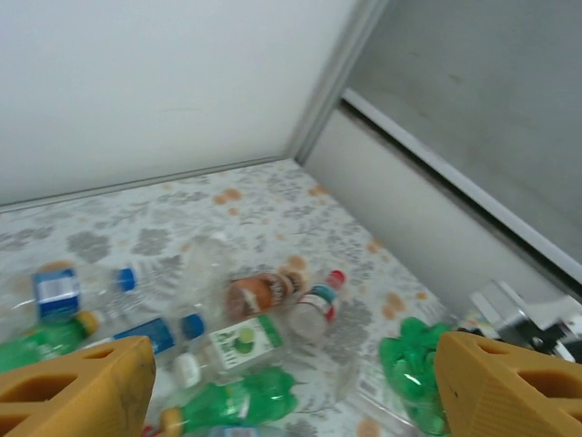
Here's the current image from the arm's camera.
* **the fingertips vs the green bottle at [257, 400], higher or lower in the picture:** higher
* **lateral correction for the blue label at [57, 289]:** left 27.0 cm
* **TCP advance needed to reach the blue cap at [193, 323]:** 29.2 cm
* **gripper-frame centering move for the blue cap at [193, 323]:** left 12.8 cm, then down 25.2 cm
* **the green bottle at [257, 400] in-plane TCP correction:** left 3.8 cm, then down 29.5 cm
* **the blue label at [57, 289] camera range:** 41.0 cm
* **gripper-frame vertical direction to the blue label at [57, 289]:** down
